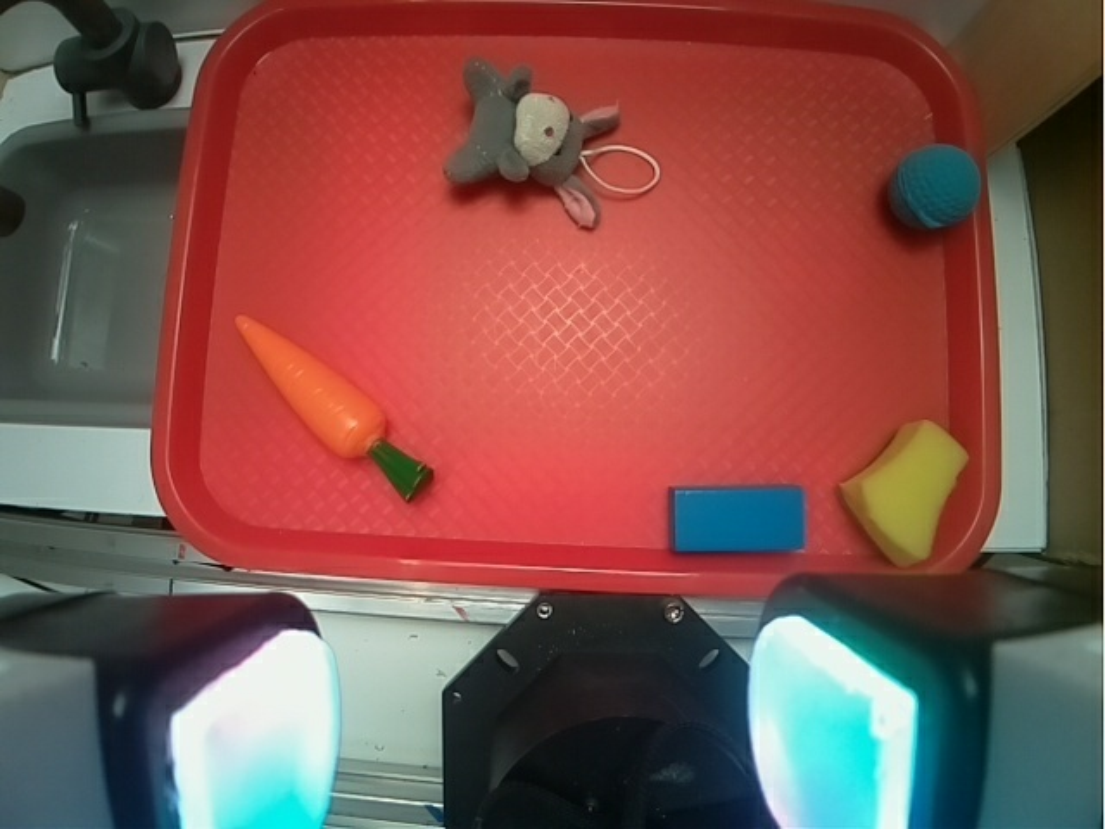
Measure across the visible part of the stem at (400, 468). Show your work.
True size ~ 3.1 cm
Opposite edges: (376, 443), (422, 490)
Apparent size = sqrt((422 - 376)**2 + (490 - 443)**2) = 66 px
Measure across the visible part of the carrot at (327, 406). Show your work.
True size ~ 2.9 cm
Opposite edges: (310, 430), (347, 382)
Apparent size = sqrt((347 - 310)**2 + (430 - 382)**2) = 61 px
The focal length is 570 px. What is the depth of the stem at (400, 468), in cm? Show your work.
Depth = focal length * true size / apparent size = 570 * 3.1 / 66 = 26.8 cm
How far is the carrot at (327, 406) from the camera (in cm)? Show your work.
Depth = focal length * true size / apparent size = 570 * 2.9 / 61 = 27.1 cm
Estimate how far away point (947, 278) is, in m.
0.283
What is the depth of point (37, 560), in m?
0.287
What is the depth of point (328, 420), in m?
0.268
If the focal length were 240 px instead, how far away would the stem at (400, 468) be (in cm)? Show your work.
Depth = focal length * true size / apparent size = 240 * 3.1 / 66 = 11.3 cm
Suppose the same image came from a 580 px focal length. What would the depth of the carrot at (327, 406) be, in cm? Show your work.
Depth = focal length * true size / apparent size = 580 * 2.9 / 61 = 27.6 cm
